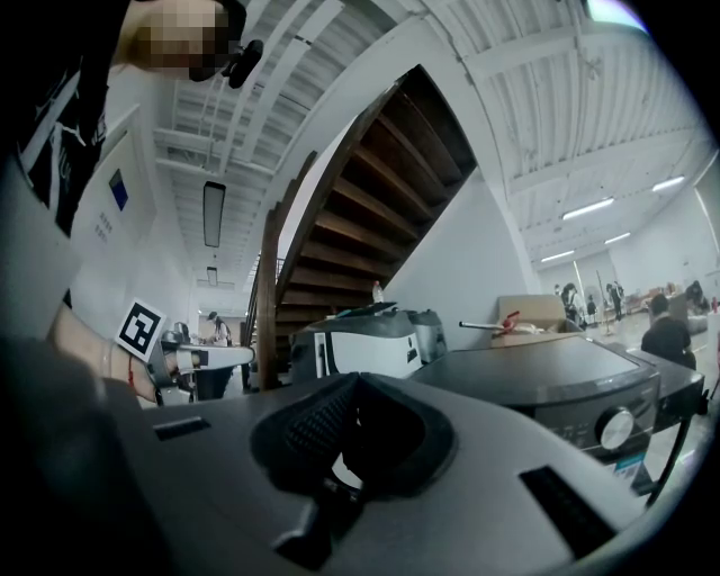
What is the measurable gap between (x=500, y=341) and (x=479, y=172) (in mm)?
1841

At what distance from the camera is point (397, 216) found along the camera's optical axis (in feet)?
5.228

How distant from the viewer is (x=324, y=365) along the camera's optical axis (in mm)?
738

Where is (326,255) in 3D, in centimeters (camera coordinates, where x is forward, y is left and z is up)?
(145.7, 30.6, 30.8)

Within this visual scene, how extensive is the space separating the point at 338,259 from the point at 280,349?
4.379 feet

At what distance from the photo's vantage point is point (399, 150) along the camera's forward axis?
3.502 ft

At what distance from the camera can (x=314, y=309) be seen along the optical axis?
6.214ft

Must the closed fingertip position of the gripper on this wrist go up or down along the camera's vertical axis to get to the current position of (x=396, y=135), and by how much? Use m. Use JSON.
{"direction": "up", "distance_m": 1.178}

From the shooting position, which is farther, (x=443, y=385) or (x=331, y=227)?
(x=331, y=227)

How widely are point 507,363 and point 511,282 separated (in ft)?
4.450

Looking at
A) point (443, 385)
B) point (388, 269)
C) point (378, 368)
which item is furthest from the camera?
point (388, 269)

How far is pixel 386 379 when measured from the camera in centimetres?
9.6

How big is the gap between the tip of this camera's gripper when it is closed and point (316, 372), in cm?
76.7

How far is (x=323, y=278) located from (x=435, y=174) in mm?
1589

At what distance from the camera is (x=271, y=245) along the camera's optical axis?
1.585 m

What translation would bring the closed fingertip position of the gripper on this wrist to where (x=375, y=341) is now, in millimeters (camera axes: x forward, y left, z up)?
(572, -63, -156)

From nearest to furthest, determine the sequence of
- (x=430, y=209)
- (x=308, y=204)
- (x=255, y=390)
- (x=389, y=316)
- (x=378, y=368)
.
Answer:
(x=378, y=368) < (x=389, y=316) < (x=308, y=204) < (x=255, y=390) < (x=430, y=209)

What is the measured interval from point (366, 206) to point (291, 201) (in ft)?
2.240

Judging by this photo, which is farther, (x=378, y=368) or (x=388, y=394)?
(x=378, y=368)

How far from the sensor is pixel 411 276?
1.953 meters

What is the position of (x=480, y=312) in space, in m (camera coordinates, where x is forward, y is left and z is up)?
(1.445, -1.164, -0.208)

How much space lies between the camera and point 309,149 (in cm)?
109.1

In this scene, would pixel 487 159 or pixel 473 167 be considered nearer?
pixel 487 159

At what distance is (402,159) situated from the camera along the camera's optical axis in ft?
3.782

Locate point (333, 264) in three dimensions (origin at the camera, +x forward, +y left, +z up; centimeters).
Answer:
(157.0, 26.4, 24.5)

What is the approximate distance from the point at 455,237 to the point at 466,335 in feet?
3.387

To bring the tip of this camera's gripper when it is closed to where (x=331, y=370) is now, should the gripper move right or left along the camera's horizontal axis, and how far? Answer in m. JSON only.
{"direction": "left", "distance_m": 0.129}
